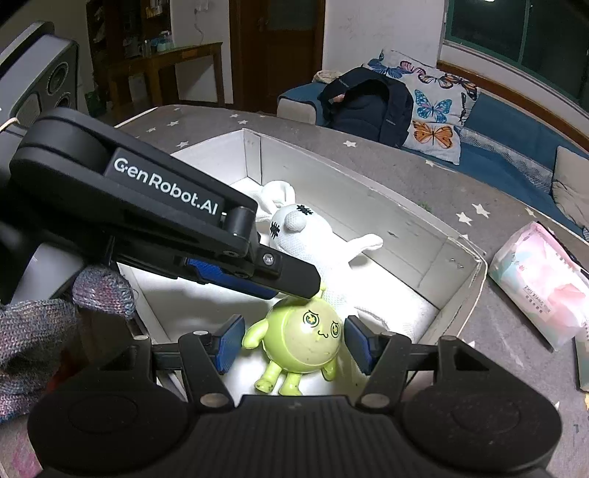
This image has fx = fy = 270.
Need the farther of the green toy and pixel [209, 149] from the camera.
Answer:
pixel [209, 149]
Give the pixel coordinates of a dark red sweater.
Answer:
no dark red sweater visible
